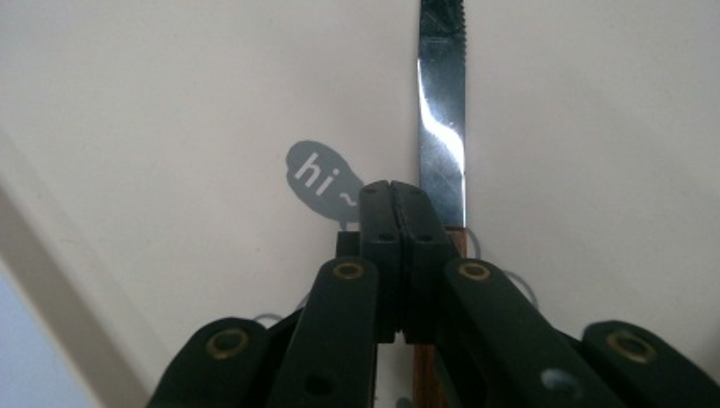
[request] distance the surface at (680, 250) and the surface at (308, 94)
Report lengths in meters.
[reply] 0.119
[request] What's the depth to the surface at (245, 58) (meters)?
[reply] 0.124
[request] Say the depth of the knife at (442, 128). Report lengths in meters.
[reply] 0.115
[request] Taking depth into account, what's the distance between the surface at (184, 165) and the surface at (245, 58) (meters)?
[reply] 0.041
[request] distance from camera to the surface at (175, 192) (meters)?
[reply] 0.117
